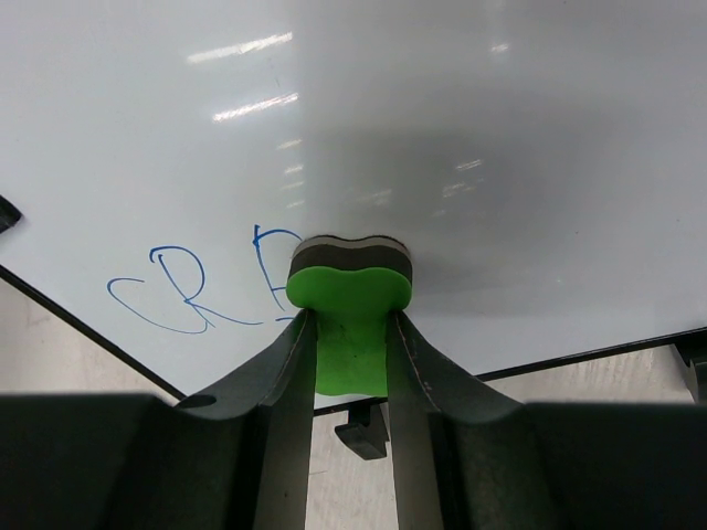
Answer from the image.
Find the board. Give the pixel, then the depth in centimeters. -> (x=442, y=133), 11 cm
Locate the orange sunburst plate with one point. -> orange sunburst plate not found
Where in the image can you see an eraser? -> (x=350, y=289)
Estimate depth: the point at (x=209, y=262). (in centimeters) Roughly is fine. Digits only. -> 15
